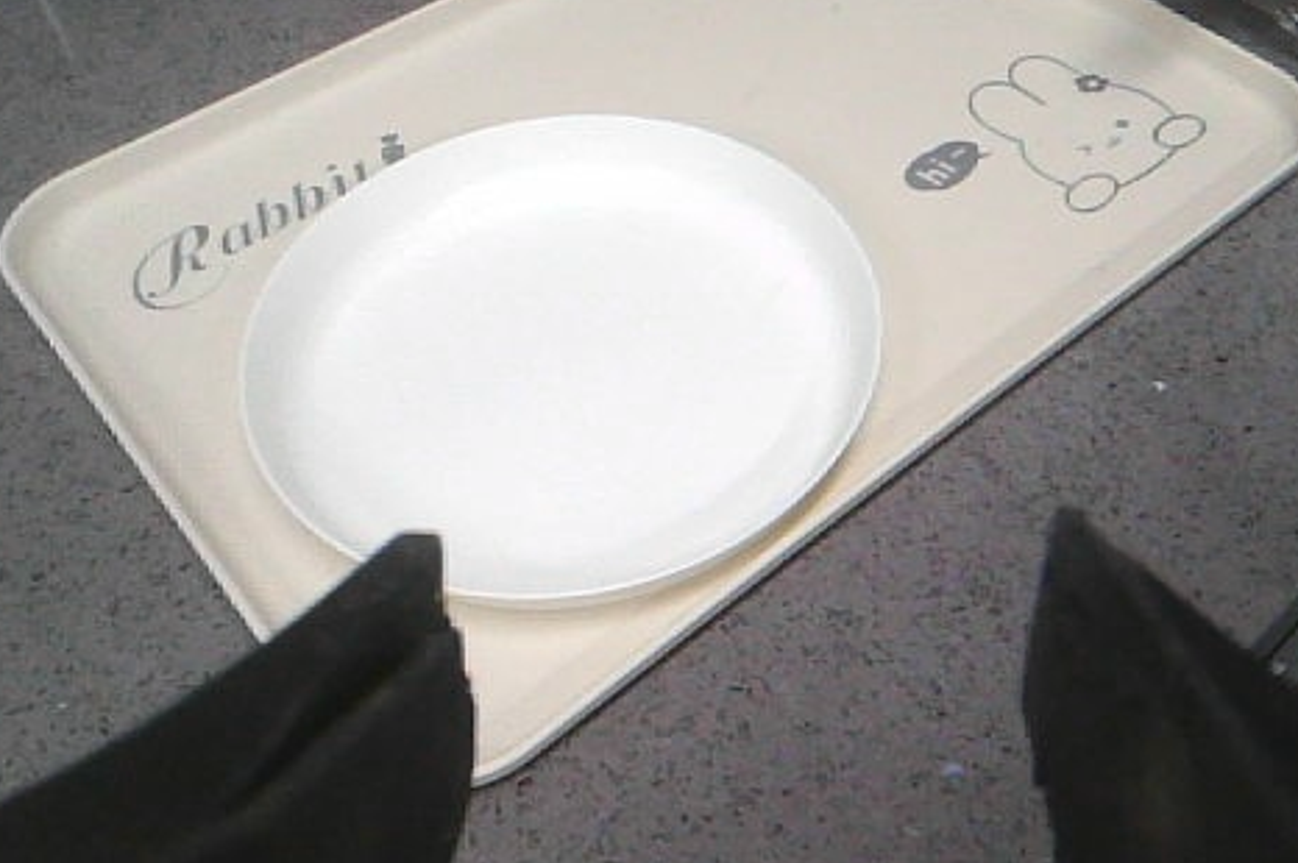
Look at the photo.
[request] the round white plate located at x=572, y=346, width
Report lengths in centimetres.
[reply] That'd be about 18.1 centimetres.
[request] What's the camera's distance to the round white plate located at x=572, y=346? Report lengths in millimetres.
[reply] 411 millimetres.
